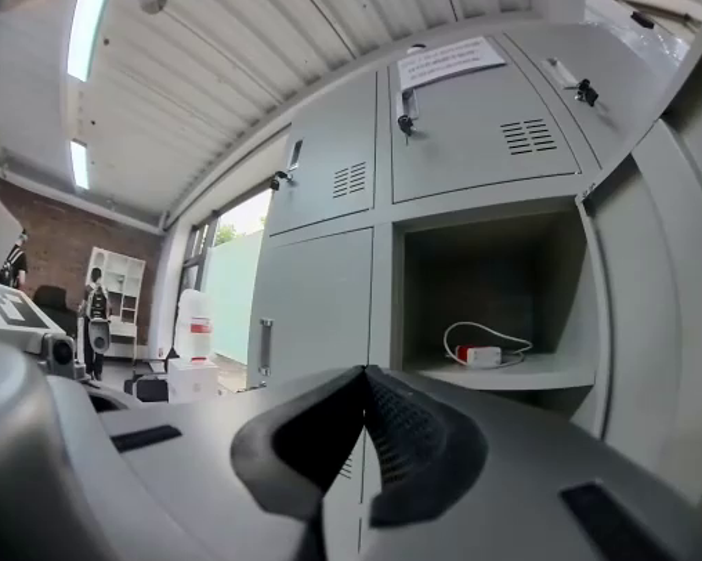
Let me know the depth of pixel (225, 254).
2205 millimetres
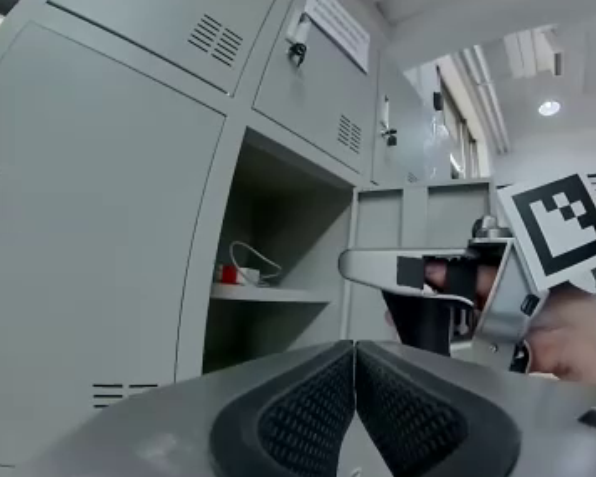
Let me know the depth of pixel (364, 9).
1167 millimetres
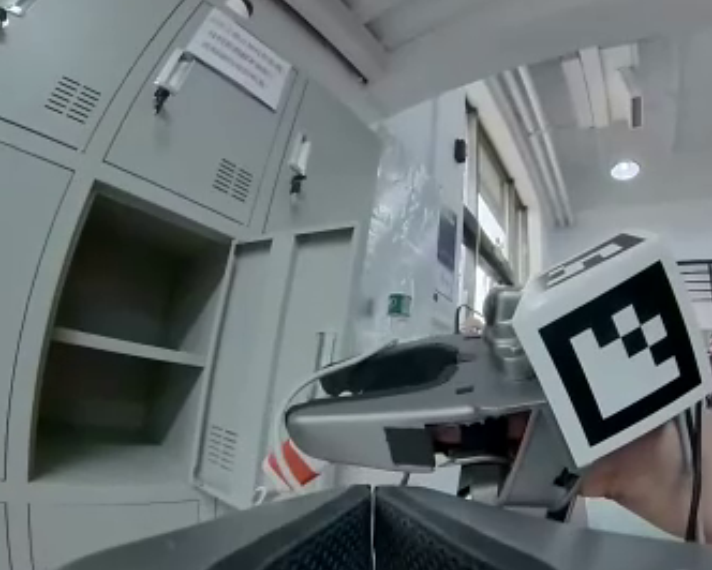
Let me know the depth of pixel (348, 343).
398 millimetres
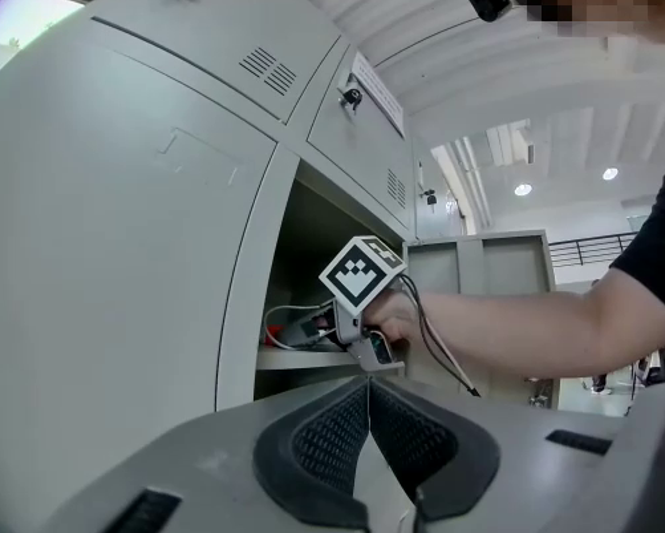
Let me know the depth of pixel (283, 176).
194 millimetres
